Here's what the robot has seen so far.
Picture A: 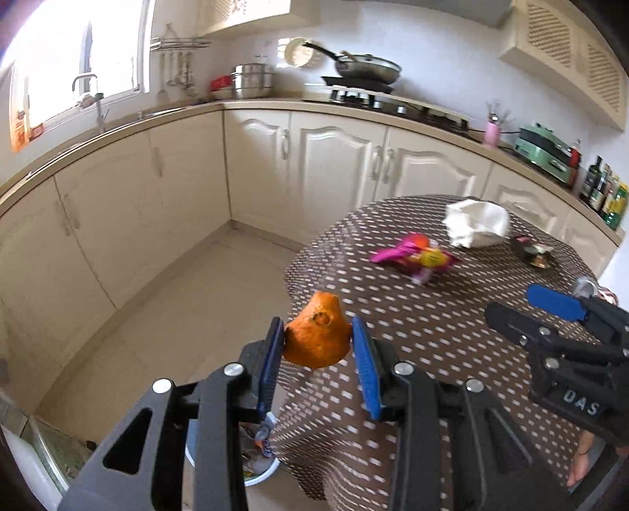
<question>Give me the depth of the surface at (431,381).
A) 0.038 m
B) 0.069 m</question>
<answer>B</answer>
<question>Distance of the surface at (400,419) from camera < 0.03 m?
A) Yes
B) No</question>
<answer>B</answer>
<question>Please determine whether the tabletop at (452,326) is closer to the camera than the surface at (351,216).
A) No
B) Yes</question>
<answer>B</answer>
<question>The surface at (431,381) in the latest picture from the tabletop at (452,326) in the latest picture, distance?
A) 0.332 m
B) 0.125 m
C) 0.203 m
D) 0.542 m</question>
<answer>B</answer>
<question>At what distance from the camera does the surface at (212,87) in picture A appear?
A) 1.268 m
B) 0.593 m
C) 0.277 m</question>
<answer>A</answer>
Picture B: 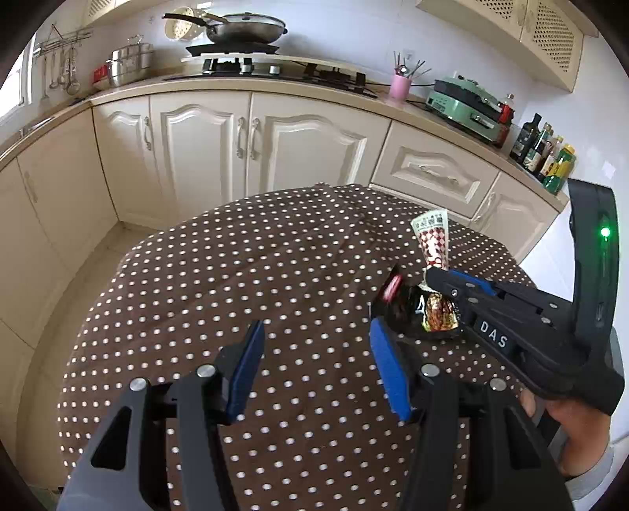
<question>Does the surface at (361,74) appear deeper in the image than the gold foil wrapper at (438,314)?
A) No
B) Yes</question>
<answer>B</answer>
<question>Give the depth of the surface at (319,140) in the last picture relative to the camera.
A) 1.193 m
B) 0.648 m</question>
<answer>B</answer>
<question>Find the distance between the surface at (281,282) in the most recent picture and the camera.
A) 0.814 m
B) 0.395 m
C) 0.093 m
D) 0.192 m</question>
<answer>D</answer>
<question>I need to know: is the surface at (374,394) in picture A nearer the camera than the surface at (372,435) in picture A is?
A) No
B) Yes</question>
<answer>B</answer>
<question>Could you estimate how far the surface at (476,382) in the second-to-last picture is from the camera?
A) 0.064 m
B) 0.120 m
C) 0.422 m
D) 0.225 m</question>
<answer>A</answer>
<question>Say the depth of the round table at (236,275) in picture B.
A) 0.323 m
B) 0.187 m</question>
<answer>B</answer>
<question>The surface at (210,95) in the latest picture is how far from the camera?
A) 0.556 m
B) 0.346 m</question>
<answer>A</answer>
